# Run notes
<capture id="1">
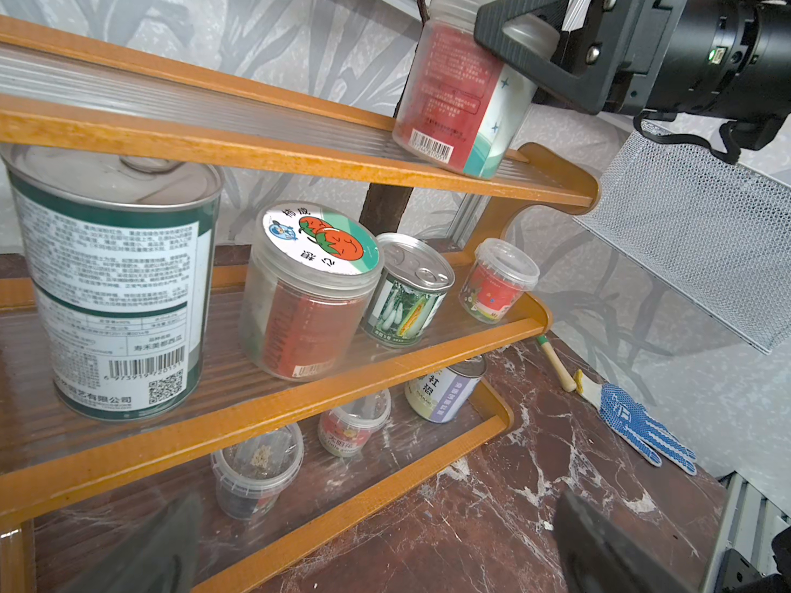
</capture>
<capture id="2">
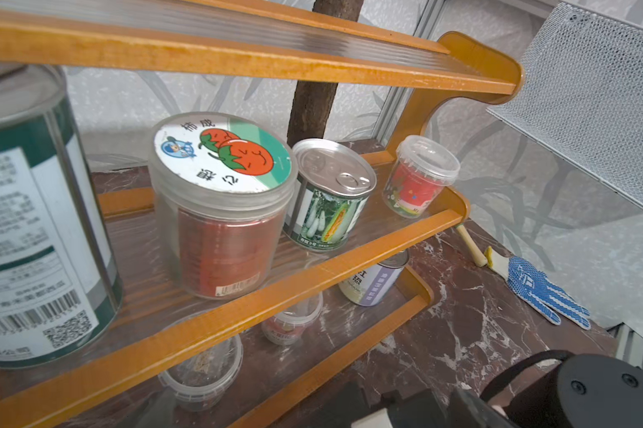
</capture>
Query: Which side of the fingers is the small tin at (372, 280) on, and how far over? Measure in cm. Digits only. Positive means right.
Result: 8.4
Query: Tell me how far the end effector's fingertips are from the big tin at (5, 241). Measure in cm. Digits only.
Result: 11.6
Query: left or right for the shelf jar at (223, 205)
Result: left
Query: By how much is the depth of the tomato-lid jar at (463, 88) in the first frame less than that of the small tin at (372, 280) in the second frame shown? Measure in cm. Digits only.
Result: 14.9
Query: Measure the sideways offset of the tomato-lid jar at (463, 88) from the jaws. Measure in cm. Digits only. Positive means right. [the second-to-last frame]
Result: 5.5
